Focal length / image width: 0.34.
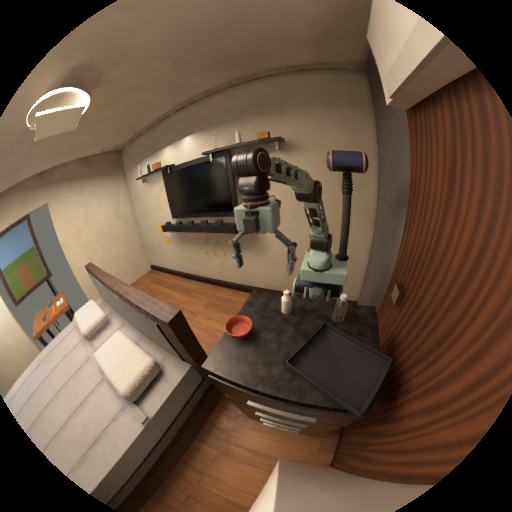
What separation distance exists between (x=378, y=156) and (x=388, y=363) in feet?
5.041

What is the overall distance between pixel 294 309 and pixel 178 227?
1.895 meters

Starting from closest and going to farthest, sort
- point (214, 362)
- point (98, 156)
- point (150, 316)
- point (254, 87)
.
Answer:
point (214, 362) < point (150, 316) < point (254, 87) < point (98, 156)

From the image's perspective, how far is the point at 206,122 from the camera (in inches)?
59.92

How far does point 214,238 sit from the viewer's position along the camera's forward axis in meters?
2.277

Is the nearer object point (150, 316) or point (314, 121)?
point (150, 316)

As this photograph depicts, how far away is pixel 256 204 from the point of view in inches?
14.61

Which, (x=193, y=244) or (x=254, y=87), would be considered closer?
(x=254, y=87)

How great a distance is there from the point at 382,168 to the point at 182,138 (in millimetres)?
2201

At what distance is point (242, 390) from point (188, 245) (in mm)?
2425

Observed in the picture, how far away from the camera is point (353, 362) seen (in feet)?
1.451

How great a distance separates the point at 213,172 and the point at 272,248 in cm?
109.1

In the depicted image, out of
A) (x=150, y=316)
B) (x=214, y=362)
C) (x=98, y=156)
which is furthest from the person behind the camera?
(x=98, y=156)

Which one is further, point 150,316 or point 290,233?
point 290,233

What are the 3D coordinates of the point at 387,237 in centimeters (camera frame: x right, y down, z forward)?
(96.1, -13.5, 102.6)

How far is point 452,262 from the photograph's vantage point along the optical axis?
0.286 meters

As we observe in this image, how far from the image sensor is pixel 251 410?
651 millimetres

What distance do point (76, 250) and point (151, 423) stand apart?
113.89 inches

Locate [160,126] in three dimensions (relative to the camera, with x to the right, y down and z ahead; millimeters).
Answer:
(-1336, -1811, 1722)

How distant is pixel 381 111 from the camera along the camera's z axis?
2.431ft

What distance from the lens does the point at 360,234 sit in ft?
4.976

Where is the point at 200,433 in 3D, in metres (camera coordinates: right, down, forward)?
(-0.450, 1.441, 0.844)

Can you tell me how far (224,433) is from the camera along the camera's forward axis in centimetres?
86.1
